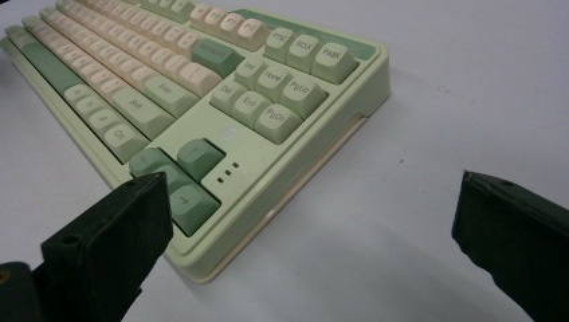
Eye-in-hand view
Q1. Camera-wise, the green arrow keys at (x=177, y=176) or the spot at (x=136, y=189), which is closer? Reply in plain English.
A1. Of the green arrow keys at (x=177, y=176) and the spot at (x=136, y=189), nearest the camera position is the spot at (x=136, y=189).

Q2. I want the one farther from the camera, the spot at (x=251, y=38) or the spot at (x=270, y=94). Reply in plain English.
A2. Between the spot at (x=270, y=94) and the spot at (x=251, y=38), the one that lies farther from the camera is the spot at (x=251, y=38).

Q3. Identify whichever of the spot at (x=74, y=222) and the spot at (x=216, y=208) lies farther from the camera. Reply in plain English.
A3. In terms of distance to the camera, between the spot at (x=74, y=222) and the spot at (x=216, y=208) the larger belongs to the spot at (x=216, y=208).

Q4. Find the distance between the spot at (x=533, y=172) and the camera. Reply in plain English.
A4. In this image, the depth of the spot at (x=533, y=172) is roughly 5.3 inches.

